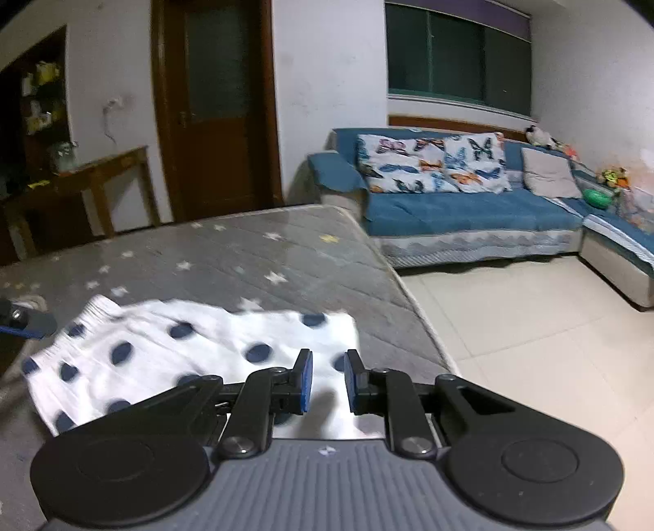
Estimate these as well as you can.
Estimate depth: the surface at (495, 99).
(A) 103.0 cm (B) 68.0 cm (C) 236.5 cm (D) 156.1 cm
(C)
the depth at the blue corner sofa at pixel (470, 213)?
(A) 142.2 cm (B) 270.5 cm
(A)
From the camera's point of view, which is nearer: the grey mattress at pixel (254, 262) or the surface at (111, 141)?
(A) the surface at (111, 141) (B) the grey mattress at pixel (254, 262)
(B)
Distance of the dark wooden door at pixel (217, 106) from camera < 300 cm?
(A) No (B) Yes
(B)
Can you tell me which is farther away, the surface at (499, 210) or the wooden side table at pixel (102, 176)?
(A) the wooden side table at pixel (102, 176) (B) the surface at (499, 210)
(B)
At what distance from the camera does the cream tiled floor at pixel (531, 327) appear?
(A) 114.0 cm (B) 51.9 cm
(A)
